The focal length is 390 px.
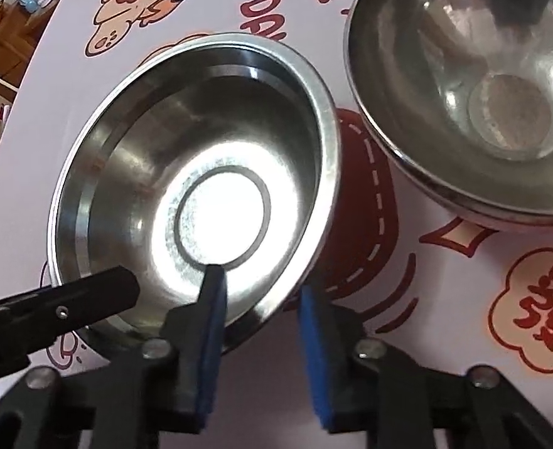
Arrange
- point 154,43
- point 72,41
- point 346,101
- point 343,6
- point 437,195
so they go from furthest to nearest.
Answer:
point 72,41
point 154,43
point 343,6
point 346,101
point 437,195

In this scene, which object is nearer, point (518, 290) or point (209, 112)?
point (518, 290)

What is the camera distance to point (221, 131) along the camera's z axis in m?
0.195

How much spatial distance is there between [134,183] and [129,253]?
39mm

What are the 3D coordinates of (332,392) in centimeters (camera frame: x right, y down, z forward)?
(1.2, 3.6, 7.5)

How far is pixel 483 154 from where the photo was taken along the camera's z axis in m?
0.120

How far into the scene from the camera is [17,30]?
160.7 centimetres

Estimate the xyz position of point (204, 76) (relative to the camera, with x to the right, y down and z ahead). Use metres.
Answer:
(-0.036, -0.074, 0.180)

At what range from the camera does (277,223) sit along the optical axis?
18.0 cm

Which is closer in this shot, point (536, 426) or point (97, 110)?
point (536, 426)

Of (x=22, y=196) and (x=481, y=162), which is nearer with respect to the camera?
(x=481, y=162)

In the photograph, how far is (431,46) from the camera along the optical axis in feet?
0.392

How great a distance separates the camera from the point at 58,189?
0.181m

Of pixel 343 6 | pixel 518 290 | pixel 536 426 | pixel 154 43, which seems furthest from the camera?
pixel 154 43

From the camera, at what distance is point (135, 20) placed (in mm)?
304

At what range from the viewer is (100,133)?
0.189m

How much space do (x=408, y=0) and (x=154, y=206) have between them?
0.162 meters

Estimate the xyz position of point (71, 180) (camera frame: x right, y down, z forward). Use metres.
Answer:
(-0.109, -0.021, 0.183)

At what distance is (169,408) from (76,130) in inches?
11.04

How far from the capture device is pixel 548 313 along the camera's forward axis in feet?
0.394

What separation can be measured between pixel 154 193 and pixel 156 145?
0.087 feet

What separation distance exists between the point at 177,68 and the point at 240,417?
172 mm

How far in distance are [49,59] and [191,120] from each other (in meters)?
0.312
